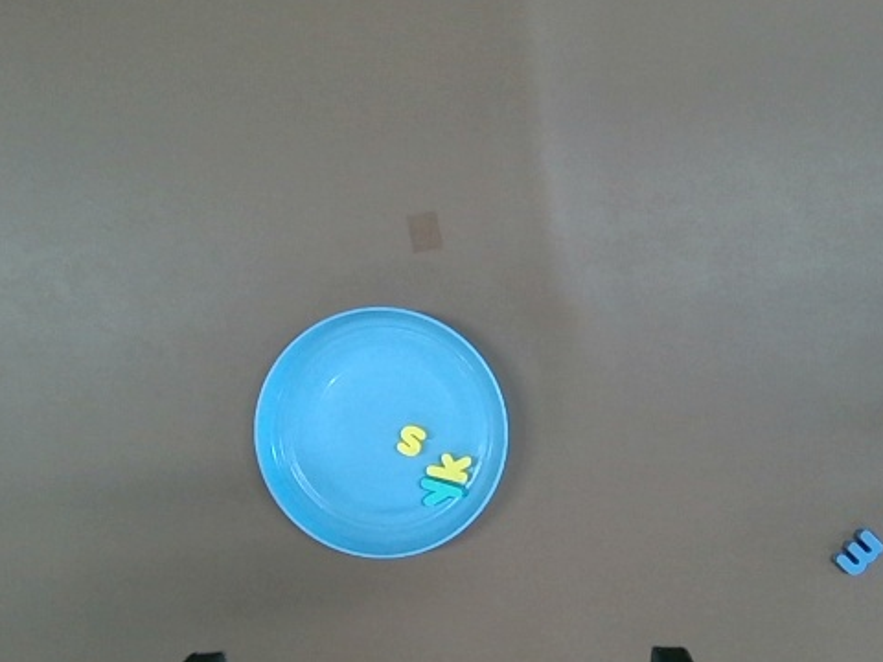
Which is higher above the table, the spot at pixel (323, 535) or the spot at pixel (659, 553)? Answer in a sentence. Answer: Of the spot at pixel (323, 535) and the spot at pixel (659, 553), the spot at pixel (323, 535) is higher.
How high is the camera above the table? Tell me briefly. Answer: The lens's height over the table is 22.5 in.
